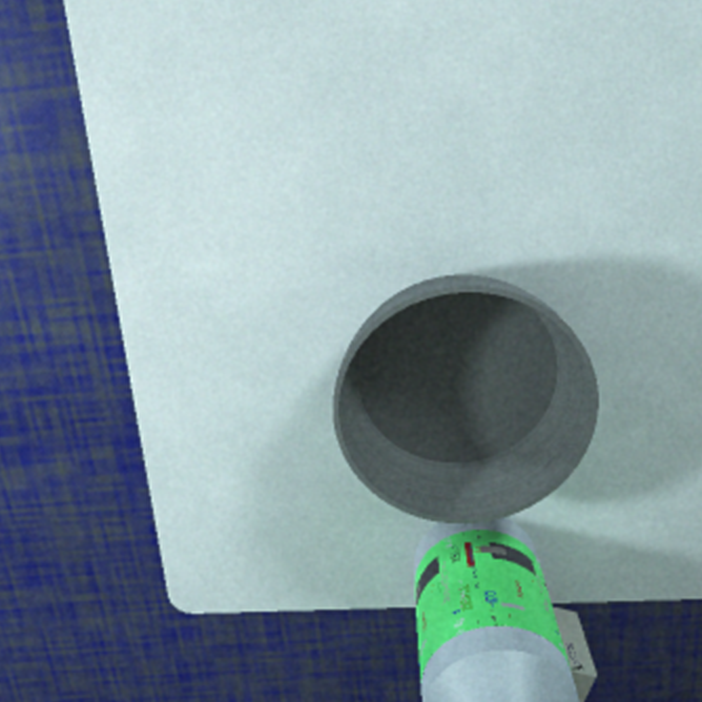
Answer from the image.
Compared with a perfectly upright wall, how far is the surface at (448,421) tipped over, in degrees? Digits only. 90
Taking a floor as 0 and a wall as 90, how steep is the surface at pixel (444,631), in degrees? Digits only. 90
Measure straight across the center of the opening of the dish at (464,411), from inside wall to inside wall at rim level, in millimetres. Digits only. 104
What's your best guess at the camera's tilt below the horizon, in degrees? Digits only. 67
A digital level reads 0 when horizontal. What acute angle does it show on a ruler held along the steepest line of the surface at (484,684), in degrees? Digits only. 56
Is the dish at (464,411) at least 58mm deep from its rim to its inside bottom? nope
